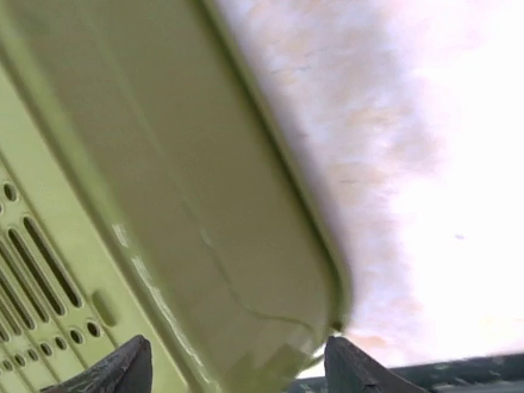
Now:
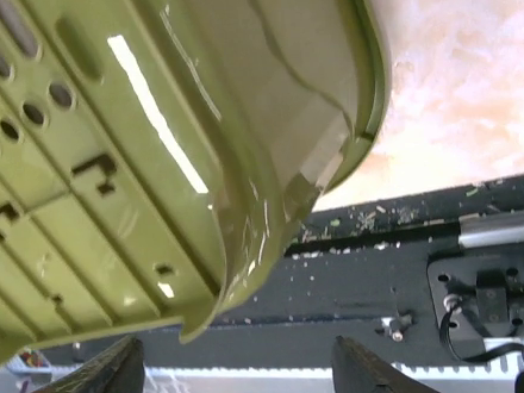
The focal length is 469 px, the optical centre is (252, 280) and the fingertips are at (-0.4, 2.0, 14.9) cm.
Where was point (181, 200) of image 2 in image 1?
out of view
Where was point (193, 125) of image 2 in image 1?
[168, 358]
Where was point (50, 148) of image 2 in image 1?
[84, 357]
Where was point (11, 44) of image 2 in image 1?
[67, 298]
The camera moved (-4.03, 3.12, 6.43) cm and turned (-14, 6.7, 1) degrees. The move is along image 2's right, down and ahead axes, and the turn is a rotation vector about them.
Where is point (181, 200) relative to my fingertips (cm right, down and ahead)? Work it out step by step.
Same point in image 1: out of view, so can't triangulate
Estimated depth ≈ 16.4 cm
Right of the camera = (x - centre x) · depth / focal length = (181 - 252) · 16.4 / 469 = -2.5 cm
Down from the camera = (y - centre y) · depth / focal length = (200 - 280) · 16.4 / 469 = -2.8 cm
From the fingertips = (right, down, depth) - fingertips = (-2.5, -2.8, 16.4) - (-0.4, 2.0, 14.9) = (-2.1, -4.8, 1.5) cm
Between the fingers? no
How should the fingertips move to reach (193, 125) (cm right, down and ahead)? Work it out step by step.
Same point in image 1: (168, 358)
Lens distortion: small
Without the rotation = (168, 358) rotated by (14, -6.7, -1) degrees = (111, 245)
Disparity in y = 245 - 125 = 120 px
Pixels from centre = 245 - 280 = -35 px
Depth = (focal length · move down - pixels from centre · move ahead) / disparity = (469 · 3.12 - (-35) · 6.43) / 120 = (1463.28 - (-225.05)) / 120 = 1688.33 / 120 = 14.1 cm
Right of the camera = (x - centre x) · depth / focal length = (193 - 252) · 14.1 / 469 = -1.8 cm
Down from the camera = (y - centre y) · depth / focal length = (125 - 280) · 14.1 / 469 = -4.7 cm
From the fingertips = (right, down, depth) - fingertips = (-1.8, -4.7, 14.1) - (-0.4, 2.0, 14.9) = (-1.4, -6.7, -0.8) cm
Between the fingers? no
